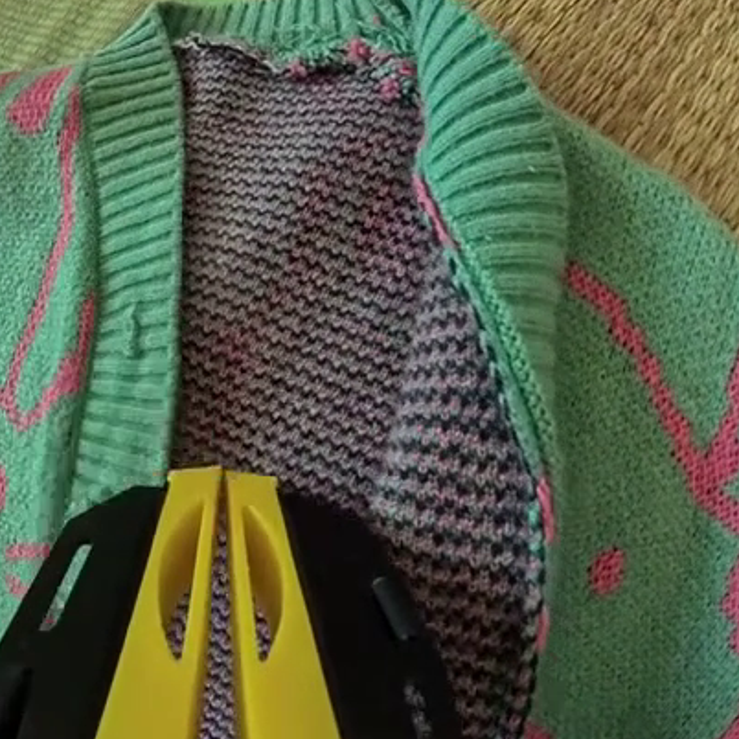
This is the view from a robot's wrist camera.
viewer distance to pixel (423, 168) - 168 mm.
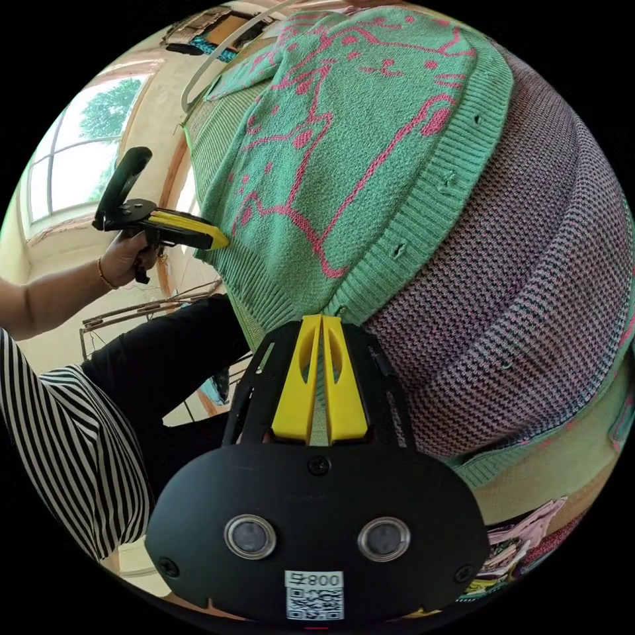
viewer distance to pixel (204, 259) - 313 mm.
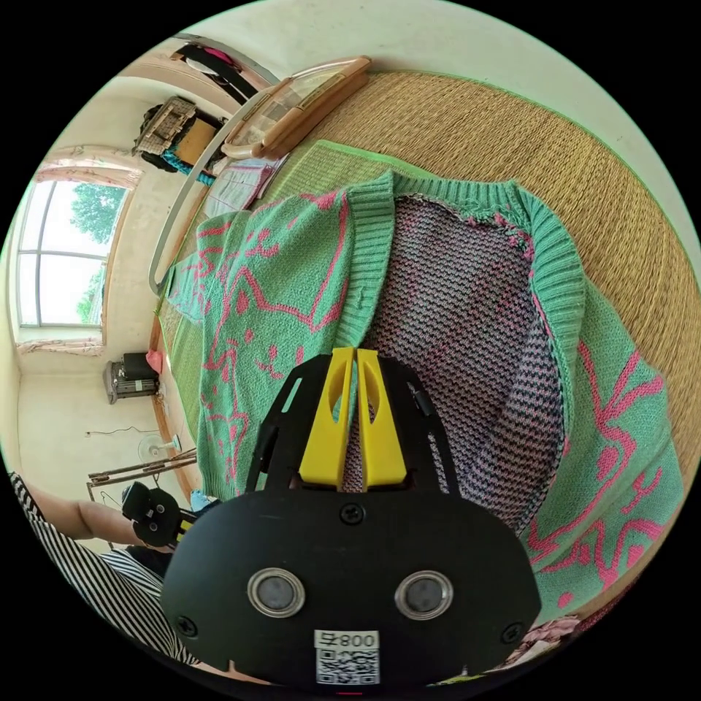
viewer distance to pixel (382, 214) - 171 mm.
